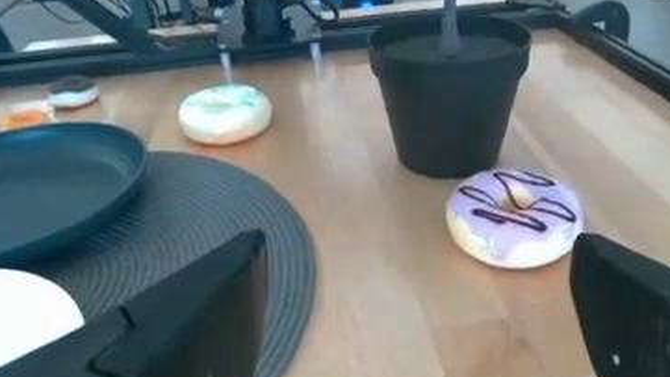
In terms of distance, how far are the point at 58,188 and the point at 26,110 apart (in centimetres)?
21.0

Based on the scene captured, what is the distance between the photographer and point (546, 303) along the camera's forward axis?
1.072ft

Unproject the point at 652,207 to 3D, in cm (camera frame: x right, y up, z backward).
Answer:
(21.4, -1.3, -39.3)

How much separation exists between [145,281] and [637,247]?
303 mm

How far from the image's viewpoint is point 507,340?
0.308 m

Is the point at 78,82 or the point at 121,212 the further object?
the point at 78,82

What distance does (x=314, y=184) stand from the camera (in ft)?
1.523

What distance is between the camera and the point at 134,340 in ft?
0.222

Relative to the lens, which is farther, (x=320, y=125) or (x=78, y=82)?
(x=78, y=82)

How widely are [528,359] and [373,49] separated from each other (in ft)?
0.840

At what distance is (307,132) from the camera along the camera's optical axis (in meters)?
0.545

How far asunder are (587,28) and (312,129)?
1.242 ft

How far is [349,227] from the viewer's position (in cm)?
41.0

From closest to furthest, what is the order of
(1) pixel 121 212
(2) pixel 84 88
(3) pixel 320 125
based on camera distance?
1. (1) pixel 121 212
2. (3) pixel 320 125
3. (2) pixel 84 88

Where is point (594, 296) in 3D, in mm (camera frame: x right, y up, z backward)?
(42, -17, -96)

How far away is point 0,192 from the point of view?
48.3 cm

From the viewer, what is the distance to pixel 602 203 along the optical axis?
0.403 m

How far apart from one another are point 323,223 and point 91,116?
337 mm

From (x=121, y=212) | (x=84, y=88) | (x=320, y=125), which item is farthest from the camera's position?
(x=84, y=88)

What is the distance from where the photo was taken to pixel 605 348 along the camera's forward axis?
0.092 meters

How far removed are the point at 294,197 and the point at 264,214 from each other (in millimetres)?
30

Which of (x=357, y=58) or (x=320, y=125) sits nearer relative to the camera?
(x=320, y=125)

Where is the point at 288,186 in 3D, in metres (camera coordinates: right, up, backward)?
(-0.035, 0.002, -0.465)
